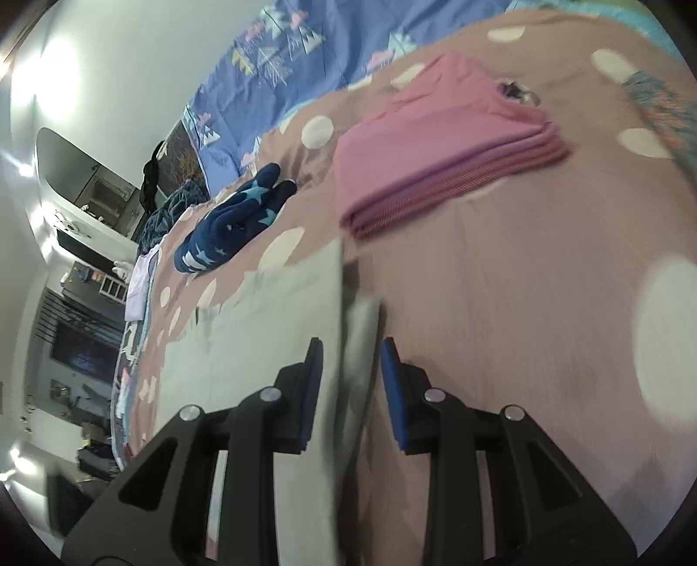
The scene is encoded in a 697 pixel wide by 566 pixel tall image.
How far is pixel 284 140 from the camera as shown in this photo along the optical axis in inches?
20.74

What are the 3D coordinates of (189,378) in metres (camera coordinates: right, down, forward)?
(-0.219, 0.140, 0.300)

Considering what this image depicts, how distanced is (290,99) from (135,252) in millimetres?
2880

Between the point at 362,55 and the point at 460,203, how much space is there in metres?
0.723

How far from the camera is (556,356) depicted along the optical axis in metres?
0.082

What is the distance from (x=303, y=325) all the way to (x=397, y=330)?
6.8cm

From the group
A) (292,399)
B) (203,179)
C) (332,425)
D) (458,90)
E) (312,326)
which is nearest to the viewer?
(292,399)

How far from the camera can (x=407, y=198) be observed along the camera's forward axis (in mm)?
180

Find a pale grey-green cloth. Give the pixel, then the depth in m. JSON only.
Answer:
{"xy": [270, 331], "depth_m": 0.208}

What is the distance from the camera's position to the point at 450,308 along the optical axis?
130 millimetres

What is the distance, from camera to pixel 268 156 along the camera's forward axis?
56.0 centimetres

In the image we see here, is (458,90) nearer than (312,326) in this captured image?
No

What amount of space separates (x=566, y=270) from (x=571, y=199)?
5.4cm

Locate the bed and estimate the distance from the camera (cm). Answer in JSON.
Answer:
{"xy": [523, 270], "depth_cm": 11.3}

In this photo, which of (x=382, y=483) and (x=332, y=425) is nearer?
(x=382, y=483)

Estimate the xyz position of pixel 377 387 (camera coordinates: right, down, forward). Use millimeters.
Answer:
(15, 58, 132)

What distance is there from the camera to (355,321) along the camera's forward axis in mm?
152

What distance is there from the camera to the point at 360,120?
392 mm

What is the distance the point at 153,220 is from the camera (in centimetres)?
110.1
